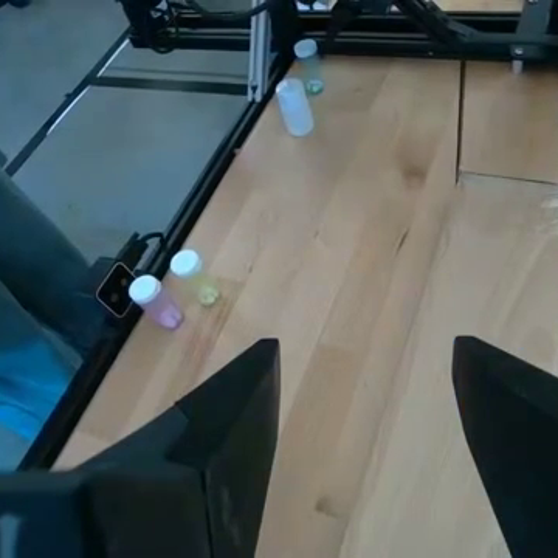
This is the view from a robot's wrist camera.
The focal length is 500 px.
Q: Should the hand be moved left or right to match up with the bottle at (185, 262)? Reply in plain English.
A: For the bottle at (185, 262), it's left.
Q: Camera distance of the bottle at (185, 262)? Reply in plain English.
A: 45.4 cm from the camera.
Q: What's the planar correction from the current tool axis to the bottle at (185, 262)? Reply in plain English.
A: The gripper should go 14.1 cm to the left and 9.4 cm down.
